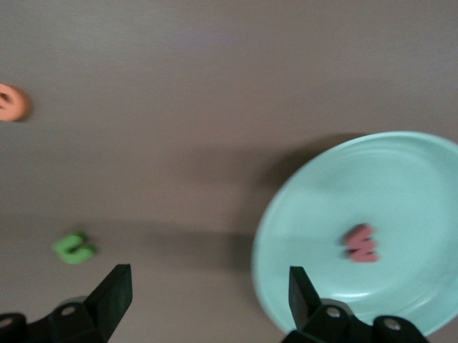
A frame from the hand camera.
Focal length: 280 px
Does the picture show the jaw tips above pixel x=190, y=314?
Yes.
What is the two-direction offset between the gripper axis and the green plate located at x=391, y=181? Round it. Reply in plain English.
Shift 6 inches right and 2 inches up.
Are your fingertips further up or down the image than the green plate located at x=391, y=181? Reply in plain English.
In the image, the fingertips appear further down.
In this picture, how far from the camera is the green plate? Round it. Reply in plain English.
Approximately 9 inches.
